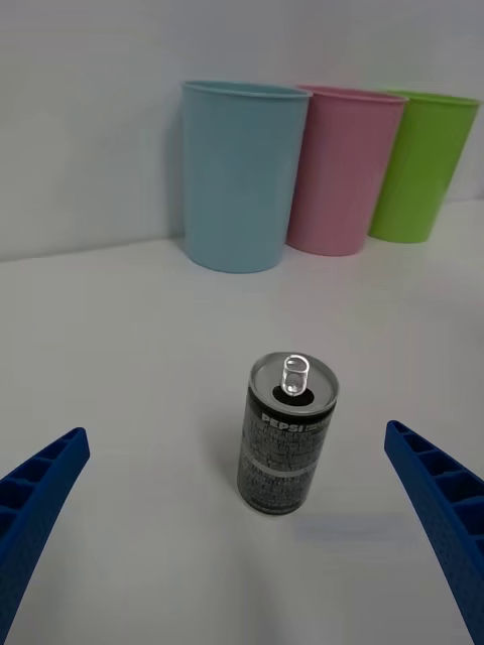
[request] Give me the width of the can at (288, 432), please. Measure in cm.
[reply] 4.8 centimeters.
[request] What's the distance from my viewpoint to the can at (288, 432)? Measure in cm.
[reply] 21.7 centimeters.
